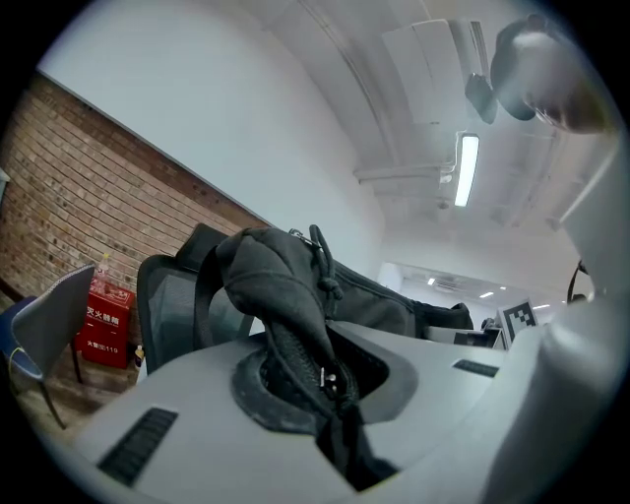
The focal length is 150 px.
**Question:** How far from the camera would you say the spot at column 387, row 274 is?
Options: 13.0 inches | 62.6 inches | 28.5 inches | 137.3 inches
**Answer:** 137.3 inches

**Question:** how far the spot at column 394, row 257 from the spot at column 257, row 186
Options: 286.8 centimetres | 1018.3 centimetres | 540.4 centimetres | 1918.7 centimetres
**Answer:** 286.8 centimetres

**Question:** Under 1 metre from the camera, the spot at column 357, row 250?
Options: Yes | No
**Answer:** No

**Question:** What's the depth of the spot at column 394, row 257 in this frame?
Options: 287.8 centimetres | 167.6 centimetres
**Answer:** 287.8 centimetres

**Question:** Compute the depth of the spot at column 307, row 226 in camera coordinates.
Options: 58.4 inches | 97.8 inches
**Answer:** 58.4 inches

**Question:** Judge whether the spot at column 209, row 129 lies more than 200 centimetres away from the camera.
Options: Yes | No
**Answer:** No

